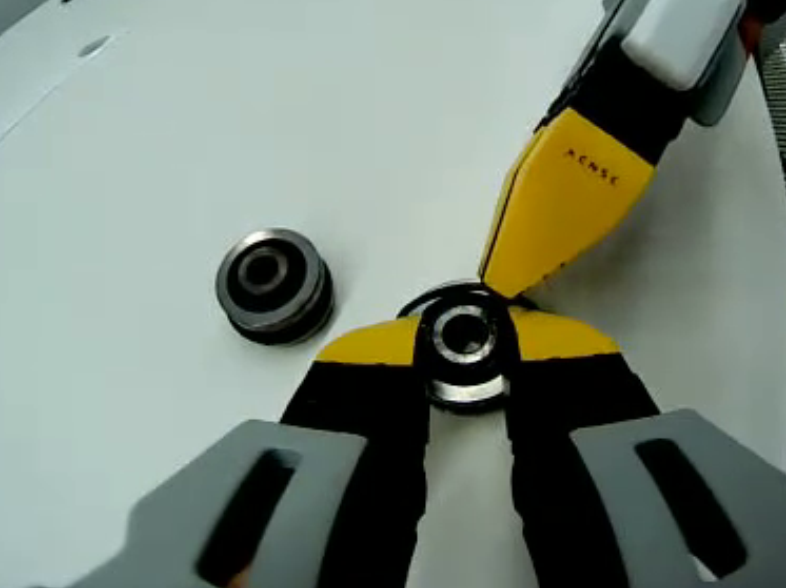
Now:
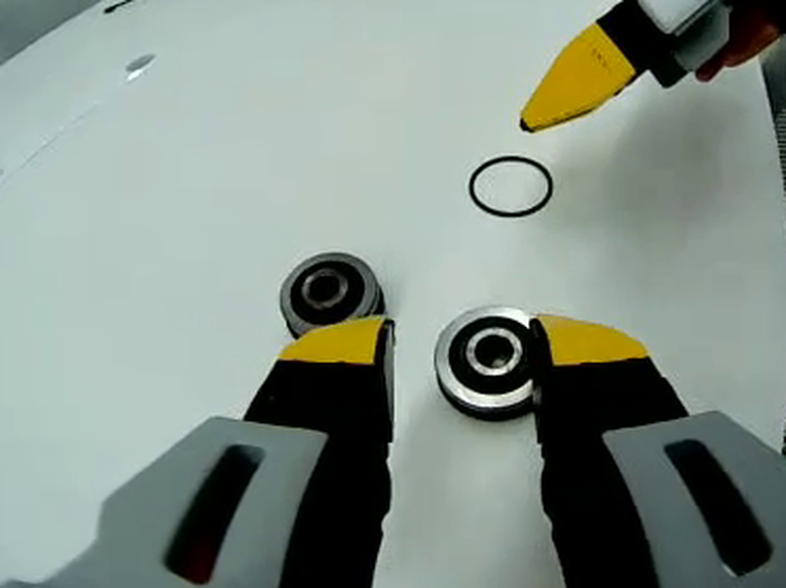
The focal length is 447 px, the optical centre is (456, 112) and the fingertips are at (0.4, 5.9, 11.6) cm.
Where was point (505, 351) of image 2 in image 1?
[476, 343]
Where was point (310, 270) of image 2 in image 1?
[248, 250]
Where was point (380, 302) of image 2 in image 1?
[326, 285]
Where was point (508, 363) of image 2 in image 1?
[479, 356]
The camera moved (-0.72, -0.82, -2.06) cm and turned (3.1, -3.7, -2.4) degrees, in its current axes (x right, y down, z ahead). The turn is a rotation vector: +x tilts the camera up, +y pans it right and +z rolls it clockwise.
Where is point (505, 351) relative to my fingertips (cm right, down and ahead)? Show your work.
Match in image 1: (476, 343)
Lens distortion: too large to triangulate
Depth: about 13.9 cm
Right of the camera: about 1.7 cm
Down from the camera: about 8.3 cm
From the fingertips = (right, down, depth) - fingertips = (1.7, 8.3, 13.9) - (0.4, 5.9, 11.6) = (1.3, 2.4, 2.3) cm
Between the fingers? no
